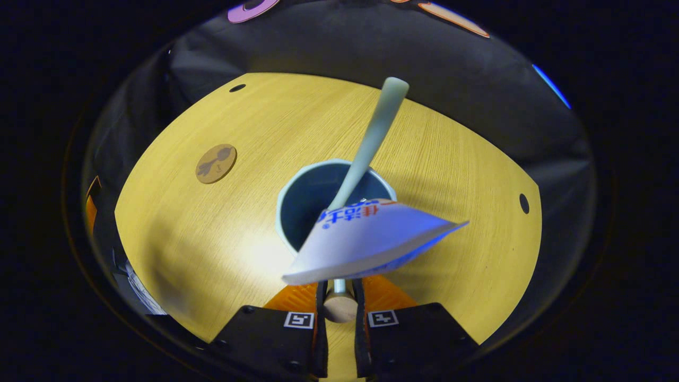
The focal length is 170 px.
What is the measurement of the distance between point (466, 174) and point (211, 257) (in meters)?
0.42

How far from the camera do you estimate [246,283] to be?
0.519ft

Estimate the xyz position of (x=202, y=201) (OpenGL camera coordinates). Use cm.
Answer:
(-21.4, -1.0, -19.9)

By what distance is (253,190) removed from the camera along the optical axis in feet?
0.70

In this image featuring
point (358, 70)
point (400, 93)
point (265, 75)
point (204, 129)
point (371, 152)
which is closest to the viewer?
point (400, 93)

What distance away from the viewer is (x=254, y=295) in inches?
5.99

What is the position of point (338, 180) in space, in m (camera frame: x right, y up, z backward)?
(-0.001, 0.014, -0.135)

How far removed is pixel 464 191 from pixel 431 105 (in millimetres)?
260

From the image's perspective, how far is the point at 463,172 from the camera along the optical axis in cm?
24.1

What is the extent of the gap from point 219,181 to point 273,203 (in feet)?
0.36

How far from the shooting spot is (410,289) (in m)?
0.16

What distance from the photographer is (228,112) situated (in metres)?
0.29

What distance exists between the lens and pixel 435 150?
0.26 m

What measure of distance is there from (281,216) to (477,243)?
0.873ft

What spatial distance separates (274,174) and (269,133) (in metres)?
0.10

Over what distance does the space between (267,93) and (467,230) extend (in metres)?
0.52

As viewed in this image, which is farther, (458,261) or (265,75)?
(265,75)

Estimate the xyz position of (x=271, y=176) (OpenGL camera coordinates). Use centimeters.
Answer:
(-9.6, 2.9, -22.3)

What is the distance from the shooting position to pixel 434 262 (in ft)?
0.58

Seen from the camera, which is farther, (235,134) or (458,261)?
(235,134)

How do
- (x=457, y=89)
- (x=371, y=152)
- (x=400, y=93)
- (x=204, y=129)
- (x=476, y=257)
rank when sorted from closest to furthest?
(x=400, y=93)
(x=371, y=152)
(x=476, y=257)
(x=457, y=89)
(x=204, y=129)

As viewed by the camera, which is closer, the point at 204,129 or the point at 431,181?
the point at 431,181

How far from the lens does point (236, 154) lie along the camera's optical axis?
9.41 inches
